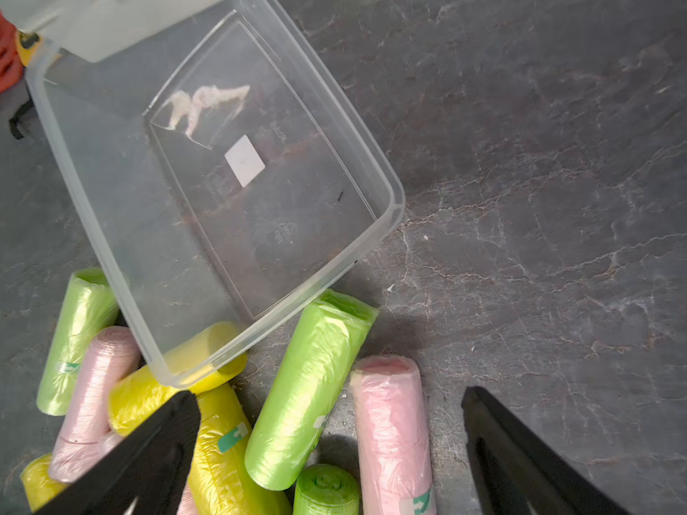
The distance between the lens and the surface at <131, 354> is 28.4cm.
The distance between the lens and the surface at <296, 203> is 26.6cm.
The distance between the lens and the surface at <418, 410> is 20.2cm.
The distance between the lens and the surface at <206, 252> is 29.1cm.
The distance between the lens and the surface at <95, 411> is 27.3cm.
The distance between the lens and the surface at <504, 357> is 22.3cm.
